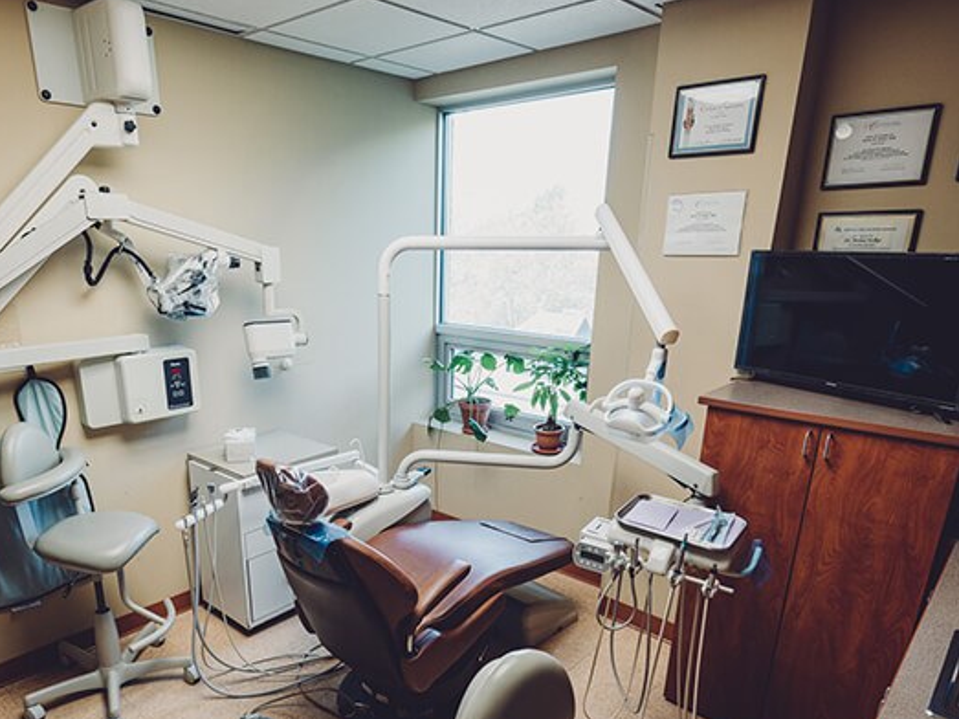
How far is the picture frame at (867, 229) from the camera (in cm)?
227.9
